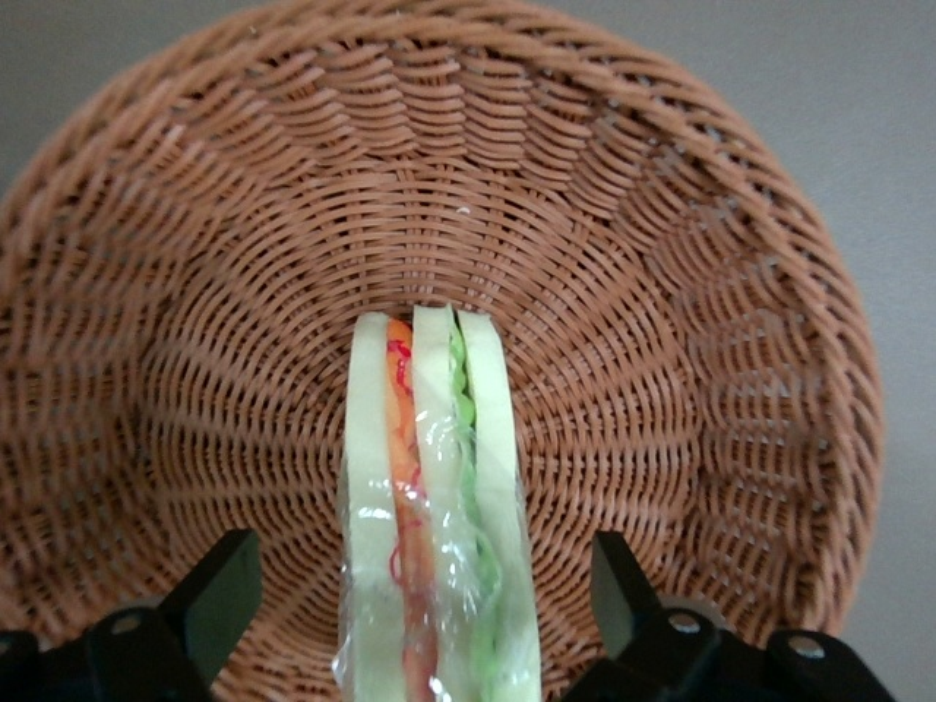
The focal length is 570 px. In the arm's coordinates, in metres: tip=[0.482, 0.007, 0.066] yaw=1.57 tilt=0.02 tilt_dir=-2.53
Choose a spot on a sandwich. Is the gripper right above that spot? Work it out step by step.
Sandwich: pixel (432, 497)
Spot straight below the gripper: (429, 540)
Error right in the picture ≈ 0.002 m
Error up in the picture ≈ 0.016 m
Picture right, in the arm's axes = (cos(yaw), sin(yaw)) = (cos(1.57), sin(1.57)) = (0.001, 1.000)
Picture up, in the arm's axes = (-sin(yaw), cos(yaw)) = (-1.000, 0.001)
Move = error right × picture right + error up × picture up = 0.002 × (0.001, 1.000) + 0.016 × (-1.000, 0.001) = (-0.016, 0.002) m
Goal = tip + move = (0.482, 0.007) + (-0.016, 0.002) = (0.466, 0.009) m
Distance to move = √((-0.016)² + 0.002²) = 0.016 m
Lined up (within 0.02 m)? 0.016 < 0.02, so yes
